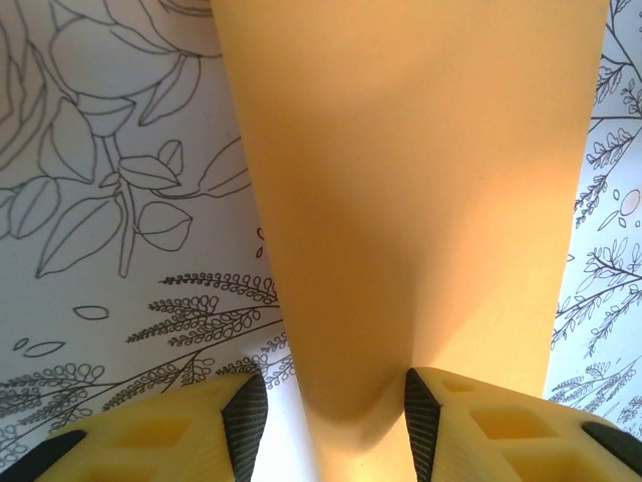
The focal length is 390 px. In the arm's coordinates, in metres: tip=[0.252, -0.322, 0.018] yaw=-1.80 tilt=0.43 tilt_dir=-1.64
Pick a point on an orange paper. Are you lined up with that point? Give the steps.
Orange paper: at (413, 130)
Going straight down, the gripper lands at: (329, 380)
Gap right in the picture ≈ 0.019 m
Gap up in the picture ≈ 0.058 m
Picture right, in the arm's axes = (cos(yaw), sin(yaw)) = (cos(-1.80), sin(-1.80)) = (-0.227, -0.974)
Picture up, in the arm's axes = (-sin(yaw), cos(yaw)) = (0.974, -0.227)
Move = gap right · picture right + gap up · picture up = 0.019 · (-0.227, -0.974) + 0.058 · (0.974, -0.227) = (0.052, -0.032) m
Target = tip + move = (0.252, -0.322) + (0.052, -0.032) = (0.304, -0.354) m
Length of the move = √(0.052² + (-0.032)²) = 0.061 m
Lined up (within 0.02 m)? 0.061 ≥ 0.02, so no
